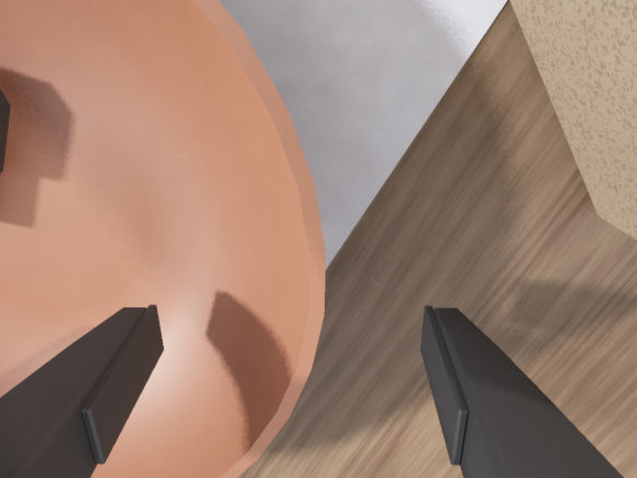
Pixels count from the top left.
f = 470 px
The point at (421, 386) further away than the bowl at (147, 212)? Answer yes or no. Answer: Yes.
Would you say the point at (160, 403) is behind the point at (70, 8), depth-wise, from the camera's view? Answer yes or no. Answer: Yes.
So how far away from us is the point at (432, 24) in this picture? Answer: 4.3 in.
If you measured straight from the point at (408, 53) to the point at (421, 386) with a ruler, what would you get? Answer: 4.0 in.
